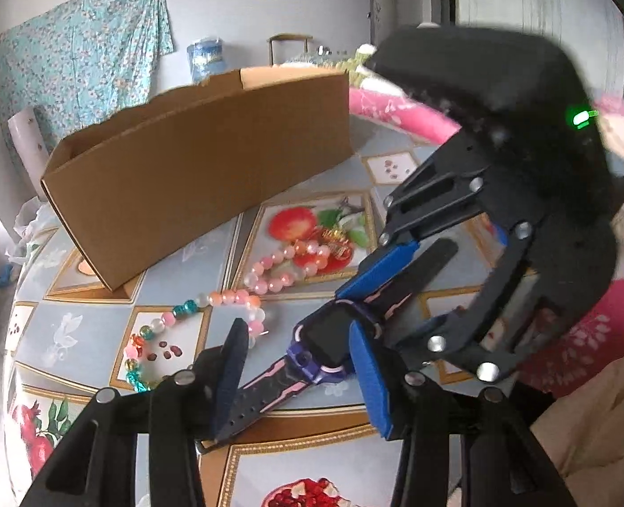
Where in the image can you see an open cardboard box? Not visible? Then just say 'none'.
[202, 171]

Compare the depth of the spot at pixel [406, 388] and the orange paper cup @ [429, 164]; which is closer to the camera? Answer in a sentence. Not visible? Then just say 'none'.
none

